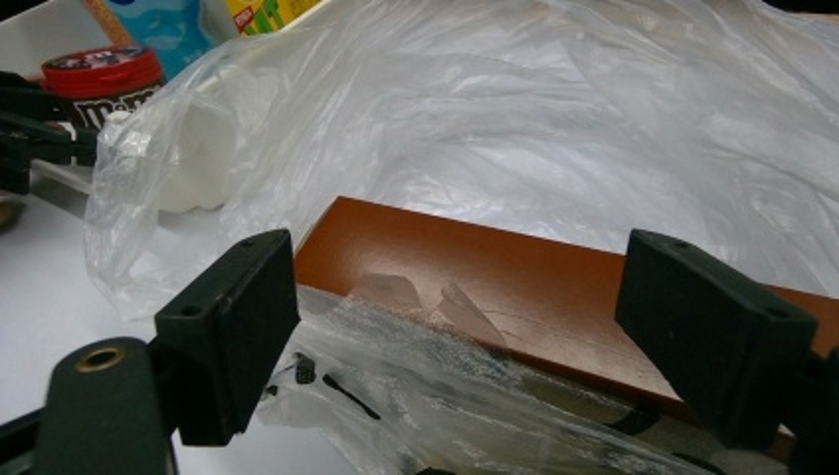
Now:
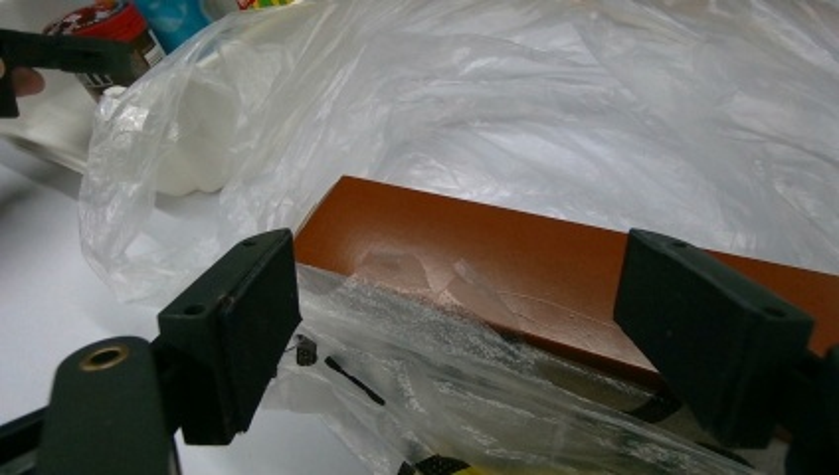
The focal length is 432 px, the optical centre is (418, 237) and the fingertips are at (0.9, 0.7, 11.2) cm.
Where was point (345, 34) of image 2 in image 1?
[340, 57]
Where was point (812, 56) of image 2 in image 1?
[780, 83]
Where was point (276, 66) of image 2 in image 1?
[273, 89]
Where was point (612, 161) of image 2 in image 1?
[600, 175]
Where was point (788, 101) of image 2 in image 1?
[762, 123]
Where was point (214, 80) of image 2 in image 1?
[213, 103]
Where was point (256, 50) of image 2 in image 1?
[253, 74]
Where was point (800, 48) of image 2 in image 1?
[770, 75]
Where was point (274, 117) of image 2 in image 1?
[271, 138]
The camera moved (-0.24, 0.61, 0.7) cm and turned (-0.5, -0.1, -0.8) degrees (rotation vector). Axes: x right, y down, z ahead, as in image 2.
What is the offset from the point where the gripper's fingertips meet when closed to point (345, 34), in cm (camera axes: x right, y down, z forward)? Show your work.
Same point in image 1: (340, 57)
Lens distortion: small
With the camera's turn undone = (340, 57) rotated by (0.5, 0.1, 0.8) degrees = (343, 52)
Shift in y = 52 − 34 = 18 px
Pixels from centre = 52 − 237 = -185 px
Depth = (focal length × move down − pixels from centre × move ahead) / shift = (432 × 0.61 − (-185) × 0.7) / 18 = (263.52 − (-129.5)) / 18 = 393.02 / 18 = 21.8 cm
Right of the camera = (x − centre x) × depth / focal length = (345 − 418) × 21.8 / 432 = -3.7 cm
Down from the camera = (y − centre y) × depth / focal length = (34 − 237) × 21.8 / 432 = -10.2 cm
From the fingertips = (right, down, depth) − fingertips = (-3.7, -10.2, 21.8) − (0.9, 0.7, 11.2) = (-4.6, -10.9, 10.6) cm
Would the fingertips close on that exact spot? no
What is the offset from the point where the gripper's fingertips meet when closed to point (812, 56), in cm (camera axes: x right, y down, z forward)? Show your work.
Same point in image 1: (780, 83)
Lens distortion: small
With the camera's turn undone = (780, 83) rotated by (0.5, 0.1, 0.8) degrees = (785, 84)
Shift in y = 84 − 56 = 28 px
Pixels from centre = 84 − 237 = -153 px
Depth = (focal length × move down − pixels from centre × move ahead) / shift = (432 × 0.61 − (-153) × 0.7) / 28 = (263.52 − (-107.1)) / 28 = 370.62 / 28 = 13.2 cm
Right of the camera = (x − centre x) × depth / focal length = (812 − 418) × 13.2 / 432 = 12.0 cm
Down from the camera = (y − centre y) × depth / focal length = (56 − 237) × 13.2 / 432 = -5.5 cm
From the fingertips = (right, down, depth) − fingertips = (12.0, -5.5, 13.2) − (0.9, 0.7, 11.2) = (11.1, -6.2, 2.0) cm
Would the fingertips close on that exact spot? no
